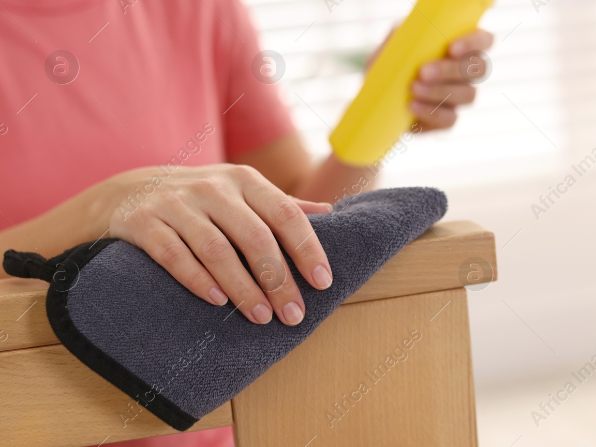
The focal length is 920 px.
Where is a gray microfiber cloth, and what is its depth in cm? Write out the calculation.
Pixel: (195, 330)
Edges: (66, 347), (444, 211)
Apparent size = √((444 − 66)² + (347 − 211)²) = 402 px
Actual size ≈ 23.5 cm
Depth = focal length × actual size ÷ apparent size = 920 × 23.5 ÷ 402 = 53.8 cm
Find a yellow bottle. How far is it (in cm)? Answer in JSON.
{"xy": [426, 38], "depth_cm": 72.4}
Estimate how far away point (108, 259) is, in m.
0.555
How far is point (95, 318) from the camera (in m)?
0.531
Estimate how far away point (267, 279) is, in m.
0.547
